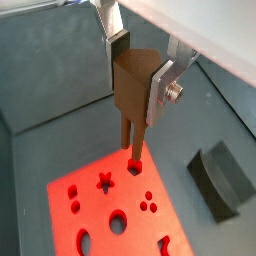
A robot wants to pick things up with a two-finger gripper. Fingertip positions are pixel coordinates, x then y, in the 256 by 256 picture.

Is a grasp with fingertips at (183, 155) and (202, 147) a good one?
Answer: No

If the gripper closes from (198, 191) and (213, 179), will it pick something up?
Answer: Yes

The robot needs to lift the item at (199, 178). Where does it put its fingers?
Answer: [[194, 185], [213, 175]]

